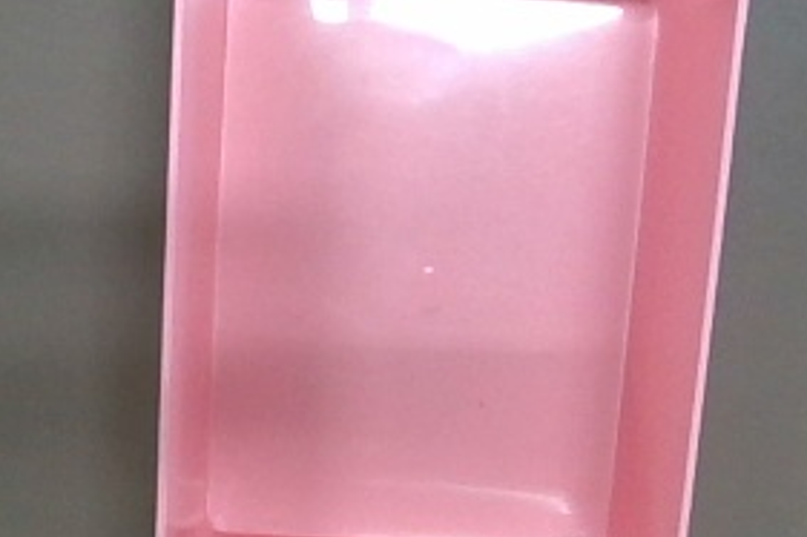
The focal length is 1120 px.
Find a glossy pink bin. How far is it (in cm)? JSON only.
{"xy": [452, 167], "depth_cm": 57.5}
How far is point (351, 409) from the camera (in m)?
0.594
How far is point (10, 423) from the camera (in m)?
0.593
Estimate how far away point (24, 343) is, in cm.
58.6
